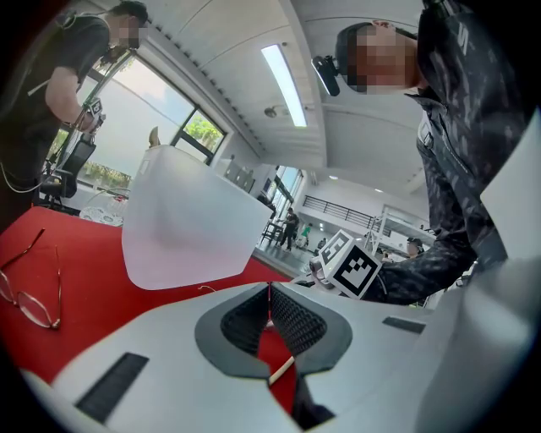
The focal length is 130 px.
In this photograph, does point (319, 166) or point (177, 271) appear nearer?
point (177, 271)

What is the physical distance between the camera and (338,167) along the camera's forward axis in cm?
271.4

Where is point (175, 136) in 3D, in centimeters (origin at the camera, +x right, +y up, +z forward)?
(-182.4, 158.1, 193.4)

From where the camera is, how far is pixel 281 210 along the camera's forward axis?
441.1cm

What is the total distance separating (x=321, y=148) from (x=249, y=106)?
168.1cm

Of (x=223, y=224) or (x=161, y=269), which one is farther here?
(x=223, y=224)

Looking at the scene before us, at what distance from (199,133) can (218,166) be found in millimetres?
905

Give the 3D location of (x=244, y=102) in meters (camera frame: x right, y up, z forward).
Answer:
(-0.478, 2.275, 2.024)

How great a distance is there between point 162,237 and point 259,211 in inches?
9.21

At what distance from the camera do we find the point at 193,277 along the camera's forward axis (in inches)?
9.12

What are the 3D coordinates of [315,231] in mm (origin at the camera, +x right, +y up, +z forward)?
(1617, -484, 4271)

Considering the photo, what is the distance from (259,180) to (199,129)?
2261mm

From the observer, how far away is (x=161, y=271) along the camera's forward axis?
0.566ft

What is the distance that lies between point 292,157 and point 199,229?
3489 mm

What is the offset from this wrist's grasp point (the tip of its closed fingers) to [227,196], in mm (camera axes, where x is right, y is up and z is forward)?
(-87, 93, 128)

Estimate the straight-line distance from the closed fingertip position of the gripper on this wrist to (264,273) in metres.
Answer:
0.417

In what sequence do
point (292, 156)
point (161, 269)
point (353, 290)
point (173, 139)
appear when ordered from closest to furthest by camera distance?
1. point (353, 290)
2. point (161, 269)
3. point (173, 139)
4. point (292, 156)

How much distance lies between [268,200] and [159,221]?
3915 millimetres

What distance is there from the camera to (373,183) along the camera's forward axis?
94.15 inches

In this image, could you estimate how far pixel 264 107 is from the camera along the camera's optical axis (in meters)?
2.037

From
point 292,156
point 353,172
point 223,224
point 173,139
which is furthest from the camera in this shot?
point 292,156

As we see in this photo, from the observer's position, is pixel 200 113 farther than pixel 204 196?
Yes

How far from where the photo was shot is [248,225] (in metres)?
0.328

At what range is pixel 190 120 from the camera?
2.034 m

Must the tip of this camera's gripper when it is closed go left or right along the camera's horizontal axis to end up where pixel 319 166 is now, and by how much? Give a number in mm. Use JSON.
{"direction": "right", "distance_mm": 1220}

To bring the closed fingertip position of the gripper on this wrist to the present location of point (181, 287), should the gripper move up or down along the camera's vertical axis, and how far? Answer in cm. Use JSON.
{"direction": "down", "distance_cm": 8.9}

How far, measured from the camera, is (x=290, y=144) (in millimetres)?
2925
